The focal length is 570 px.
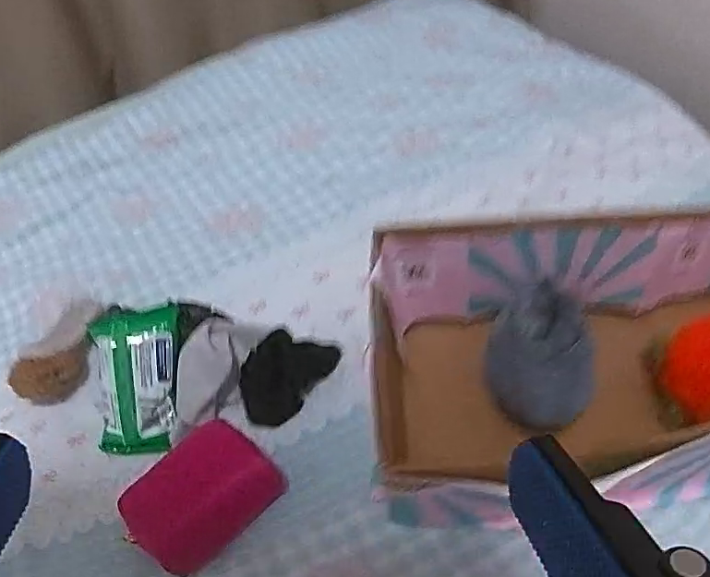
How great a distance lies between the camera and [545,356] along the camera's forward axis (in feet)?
1.108

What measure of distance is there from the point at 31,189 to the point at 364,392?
1.459ft

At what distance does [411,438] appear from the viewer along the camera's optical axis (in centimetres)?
38.4

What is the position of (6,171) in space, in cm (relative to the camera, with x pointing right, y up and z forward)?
(-41.1, 14.1, 57.3)

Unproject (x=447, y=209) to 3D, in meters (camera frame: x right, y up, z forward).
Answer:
(0.089, 0.074, 0.531)

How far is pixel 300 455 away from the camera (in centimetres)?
39.0

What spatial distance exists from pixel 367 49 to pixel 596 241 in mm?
434

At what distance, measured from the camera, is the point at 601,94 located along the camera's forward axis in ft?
2.075

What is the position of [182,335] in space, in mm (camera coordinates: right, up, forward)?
(-126, -35, 401)

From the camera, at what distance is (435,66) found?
675 millimetres

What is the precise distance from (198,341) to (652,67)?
794mm

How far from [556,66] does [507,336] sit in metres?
0.483

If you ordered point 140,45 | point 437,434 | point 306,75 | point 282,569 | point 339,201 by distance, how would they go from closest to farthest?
point 282,569 < point 437,434 < point 339,201 < point 306,75 < point 140,45

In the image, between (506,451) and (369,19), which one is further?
(369,19)

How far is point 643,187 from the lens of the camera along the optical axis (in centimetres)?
52.1

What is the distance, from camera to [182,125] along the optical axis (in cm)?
61.4

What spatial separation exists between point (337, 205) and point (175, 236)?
162 millimetres

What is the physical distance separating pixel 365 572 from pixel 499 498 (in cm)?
10.7

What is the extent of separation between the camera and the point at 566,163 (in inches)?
21.76

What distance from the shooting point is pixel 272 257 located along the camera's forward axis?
0.511 metres

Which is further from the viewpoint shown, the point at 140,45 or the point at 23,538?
the point at 140,45

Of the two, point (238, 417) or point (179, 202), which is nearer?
point (238, 417)

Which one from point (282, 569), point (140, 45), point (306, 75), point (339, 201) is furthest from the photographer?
point (140, 45)
